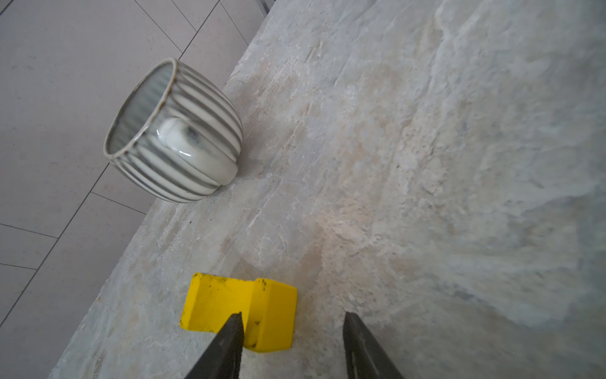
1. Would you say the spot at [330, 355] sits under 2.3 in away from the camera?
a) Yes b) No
b) No
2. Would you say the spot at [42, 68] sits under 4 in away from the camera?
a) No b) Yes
a) No
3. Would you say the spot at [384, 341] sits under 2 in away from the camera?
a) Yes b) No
b) No
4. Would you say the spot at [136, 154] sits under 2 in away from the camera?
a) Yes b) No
b) No
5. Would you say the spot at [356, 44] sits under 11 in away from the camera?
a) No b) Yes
b) Yes
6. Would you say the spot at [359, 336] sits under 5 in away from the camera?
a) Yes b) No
a) Yes
